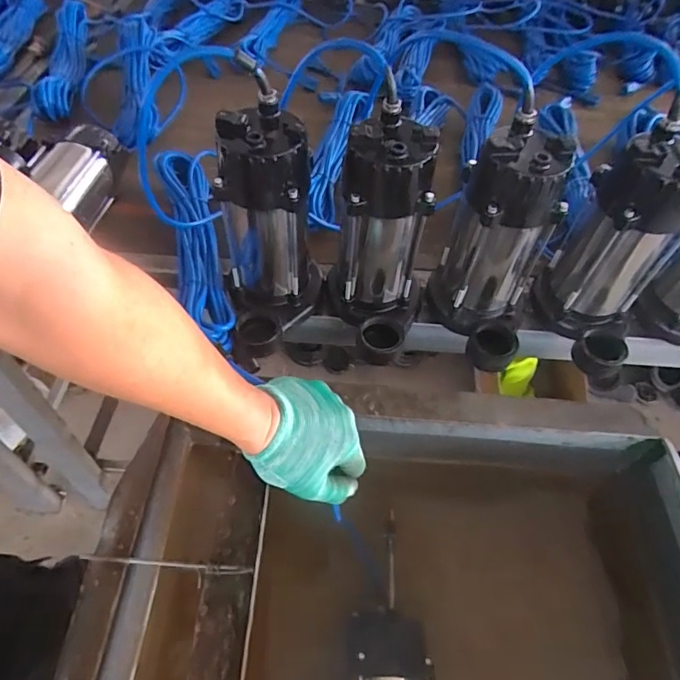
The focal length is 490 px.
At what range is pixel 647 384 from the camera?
1.480 meters

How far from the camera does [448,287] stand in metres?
0.636

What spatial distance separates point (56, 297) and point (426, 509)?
1.680 ft

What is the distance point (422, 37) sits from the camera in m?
1.058

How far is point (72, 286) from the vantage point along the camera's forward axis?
0.827 feet

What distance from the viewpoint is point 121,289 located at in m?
0.272

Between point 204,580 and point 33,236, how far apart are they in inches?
13.03

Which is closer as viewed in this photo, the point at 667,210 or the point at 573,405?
the point at 667,210

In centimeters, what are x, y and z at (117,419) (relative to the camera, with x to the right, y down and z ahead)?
(-69.2, 24.9, 152.9)

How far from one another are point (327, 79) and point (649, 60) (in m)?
0.658

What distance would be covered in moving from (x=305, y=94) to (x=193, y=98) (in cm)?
21.7

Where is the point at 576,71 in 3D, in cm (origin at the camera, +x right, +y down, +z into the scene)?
(47.1, -53.4, 97.6)

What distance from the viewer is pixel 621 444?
563mm

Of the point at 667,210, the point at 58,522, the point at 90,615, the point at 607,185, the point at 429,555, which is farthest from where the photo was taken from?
the point at 58,522

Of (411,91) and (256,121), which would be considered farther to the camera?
(411,91)

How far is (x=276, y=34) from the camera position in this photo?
1.079 metres

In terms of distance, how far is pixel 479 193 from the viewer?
49.7 cm

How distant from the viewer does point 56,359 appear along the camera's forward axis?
0.930 feet

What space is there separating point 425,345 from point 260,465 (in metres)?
0.311

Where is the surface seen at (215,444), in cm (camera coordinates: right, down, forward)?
(-16.6, 14.0, 65.7)

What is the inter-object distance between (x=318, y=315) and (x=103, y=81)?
80.8 cm

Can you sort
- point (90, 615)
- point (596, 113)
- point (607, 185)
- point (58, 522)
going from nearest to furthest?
point (90, 615) < point (607, 185) < point (596, 113) < point (58, 522)

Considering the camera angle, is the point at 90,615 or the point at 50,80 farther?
the point at 50,80
